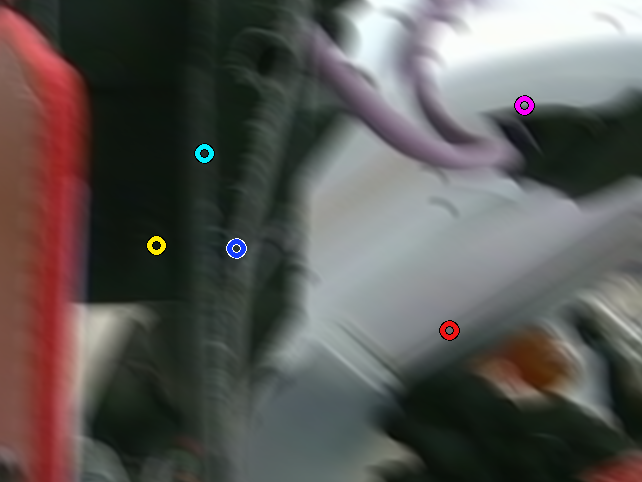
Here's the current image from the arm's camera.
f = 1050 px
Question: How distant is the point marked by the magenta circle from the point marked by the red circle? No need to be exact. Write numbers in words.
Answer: five hundred sixty-eight millimetres

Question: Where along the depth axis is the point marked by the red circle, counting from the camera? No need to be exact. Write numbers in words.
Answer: one thousand fifteen millimetres

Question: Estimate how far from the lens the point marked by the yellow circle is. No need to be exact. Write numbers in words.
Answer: two hundred thirty-six millimetres

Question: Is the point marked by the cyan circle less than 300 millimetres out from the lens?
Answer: yes

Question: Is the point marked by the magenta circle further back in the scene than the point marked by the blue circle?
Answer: yes

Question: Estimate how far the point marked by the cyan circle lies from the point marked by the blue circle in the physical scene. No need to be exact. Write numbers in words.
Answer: nineteen millimetres

